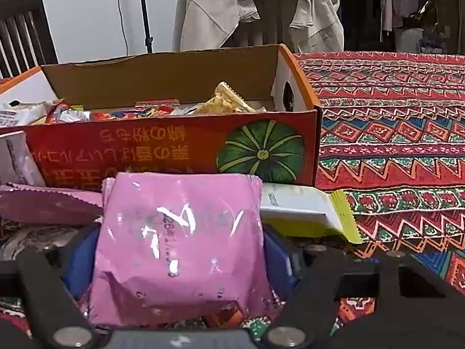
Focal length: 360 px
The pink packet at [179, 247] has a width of 6cm.
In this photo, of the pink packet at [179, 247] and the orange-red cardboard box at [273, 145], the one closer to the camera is the pink packet.
